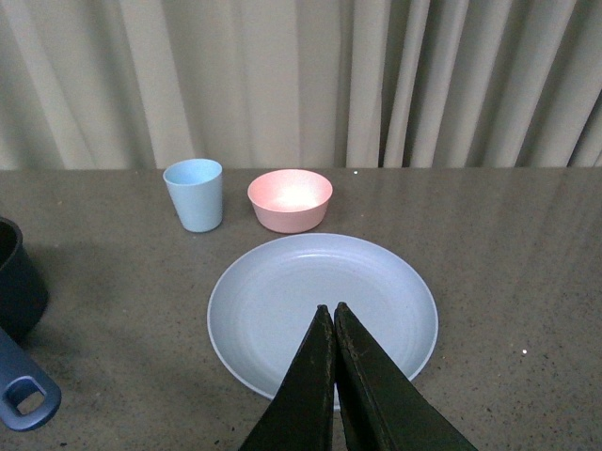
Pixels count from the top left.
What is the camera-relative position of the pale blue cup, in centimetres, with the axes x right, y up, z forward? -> -13.4, 4.4, 47.3
